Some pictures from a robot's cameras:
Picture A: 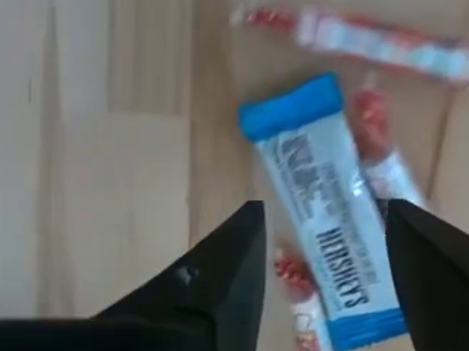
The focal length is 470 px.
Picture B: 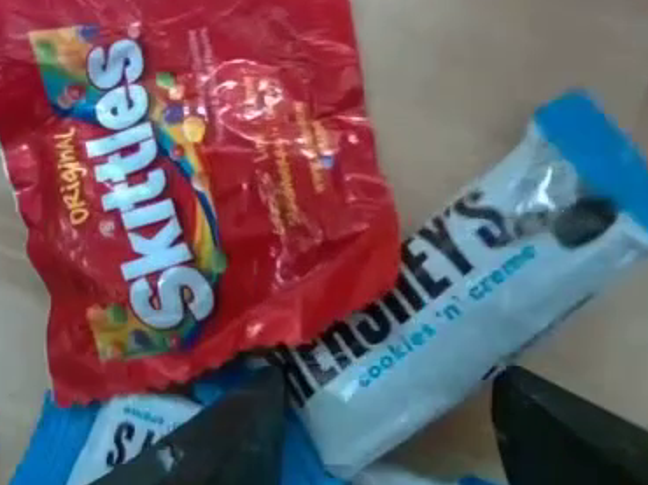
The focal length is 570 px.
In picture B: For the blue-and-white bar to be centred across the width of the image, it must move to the left.
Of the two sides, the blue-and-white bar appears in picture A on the right.
